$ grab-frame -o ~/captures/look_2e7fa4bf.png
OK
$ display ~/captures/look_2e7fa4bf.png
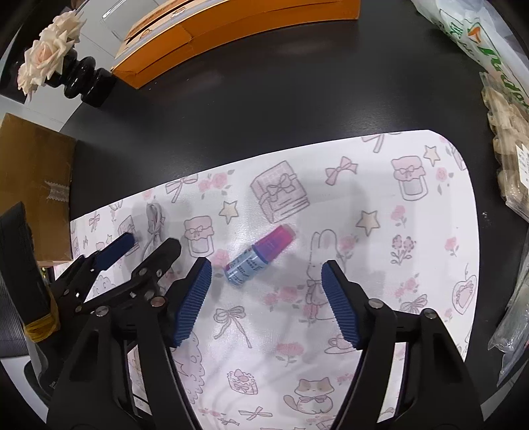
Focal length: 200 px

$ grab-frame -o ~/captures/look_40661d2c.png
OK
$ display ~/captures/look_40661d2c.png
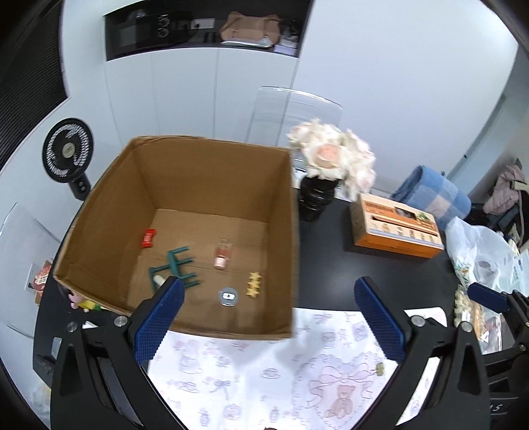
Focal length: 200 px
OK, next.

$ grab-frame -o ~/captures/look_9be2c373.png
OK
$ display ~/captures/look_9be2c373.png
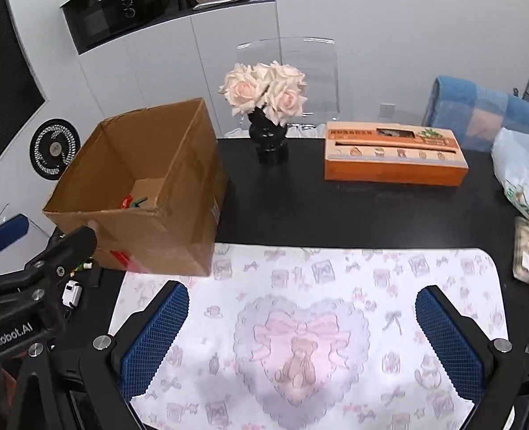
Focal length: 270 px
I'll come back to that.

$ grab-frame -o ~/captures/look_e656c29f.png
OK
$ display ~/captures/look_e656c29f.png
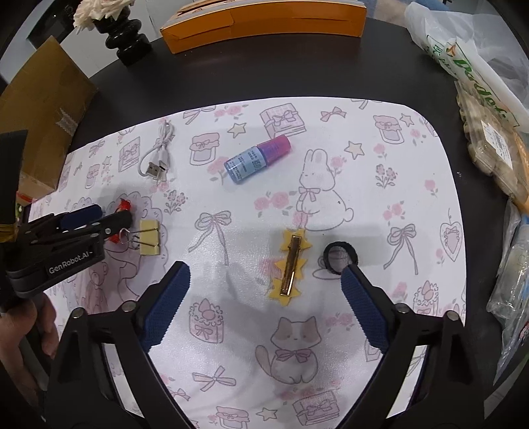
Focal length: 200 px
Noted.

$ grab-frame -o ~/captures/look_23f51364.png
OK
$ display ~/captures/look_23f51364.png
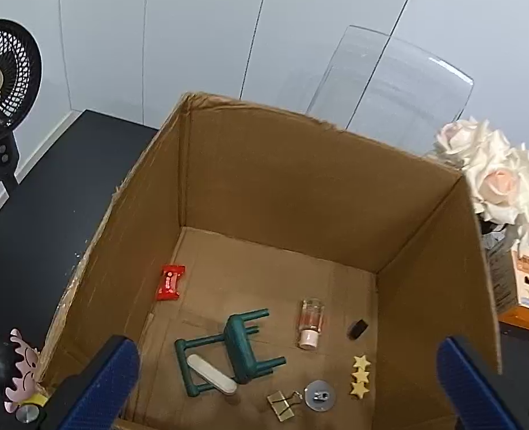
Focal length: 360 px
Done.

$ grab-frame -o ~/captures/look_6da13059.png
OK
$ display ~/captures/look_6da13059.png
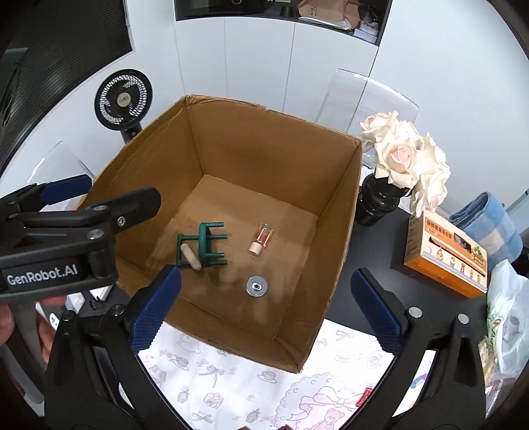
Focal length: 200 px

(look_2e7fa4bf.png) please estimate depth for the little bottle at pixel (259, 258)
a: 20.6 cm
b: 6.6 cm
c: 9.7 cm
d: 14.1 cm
d
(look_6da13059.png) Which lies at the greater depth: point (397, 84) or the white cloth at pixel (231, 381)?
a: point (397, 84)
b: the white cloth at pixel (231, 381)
a
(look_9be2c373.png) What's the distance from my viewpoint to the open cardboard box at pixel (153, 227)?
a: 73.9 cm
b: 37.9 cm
b
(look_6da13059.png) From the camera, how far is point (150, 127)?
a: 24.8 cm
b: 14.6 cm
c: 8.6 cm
a
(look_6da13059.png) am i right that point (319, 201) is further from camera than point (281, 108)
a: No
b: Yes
a
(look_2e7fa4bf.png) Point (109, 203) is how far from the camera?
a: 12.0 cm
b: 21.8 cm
b
